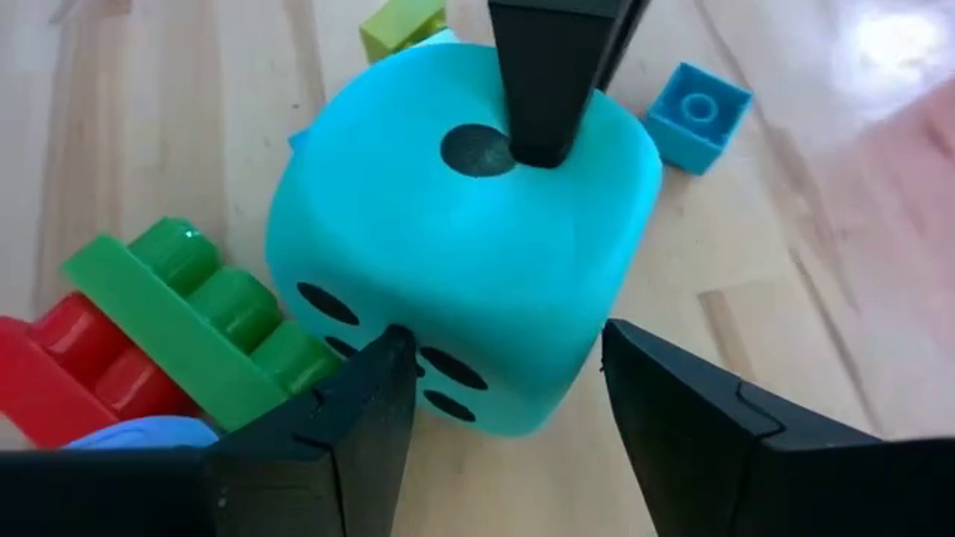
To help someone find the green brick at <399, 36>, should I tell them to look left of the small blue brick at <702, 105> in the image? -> Yes
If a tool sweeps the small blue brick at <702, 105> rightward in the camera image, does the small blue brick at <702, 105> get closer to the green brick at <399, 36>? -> No
